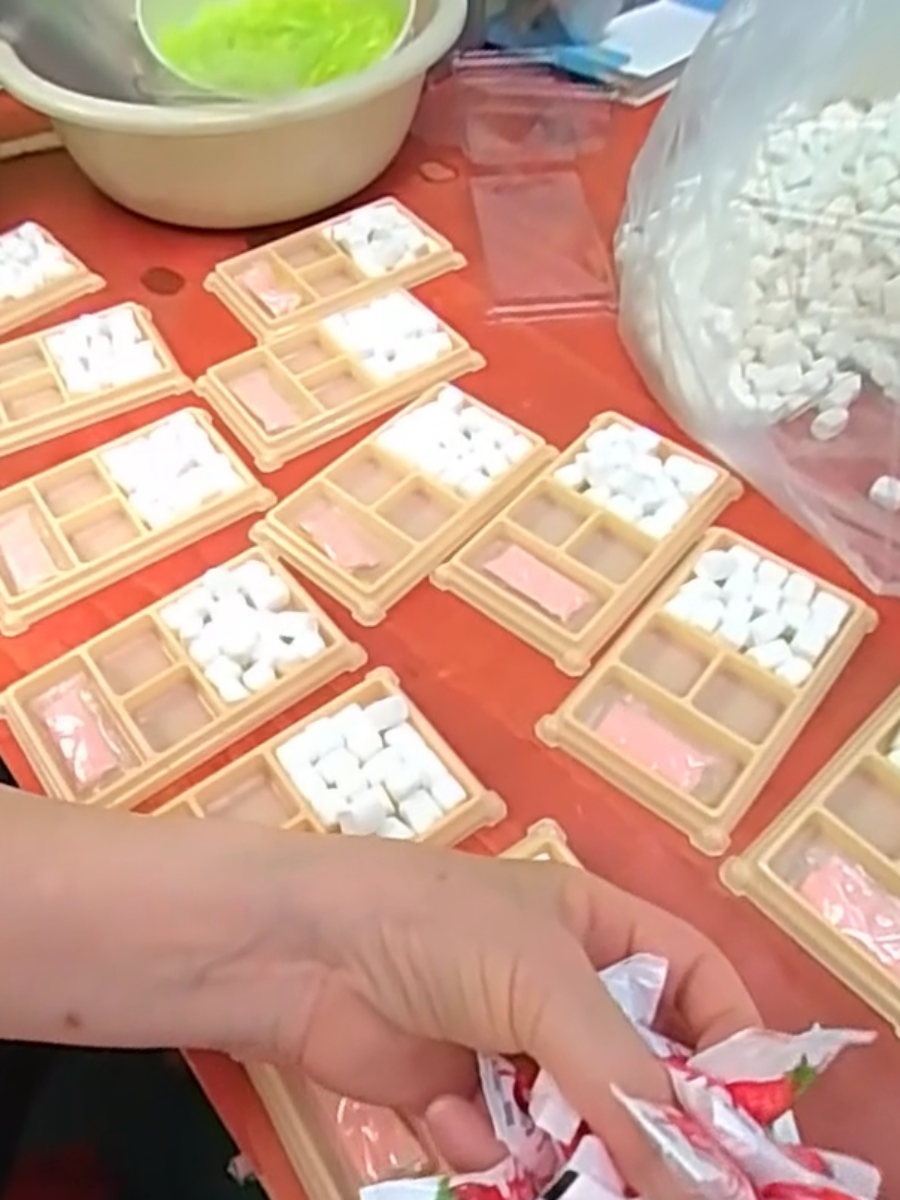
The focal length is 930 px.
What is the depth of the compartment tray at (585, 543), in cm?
42.7
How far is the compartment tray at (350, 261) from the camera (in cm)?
54.5
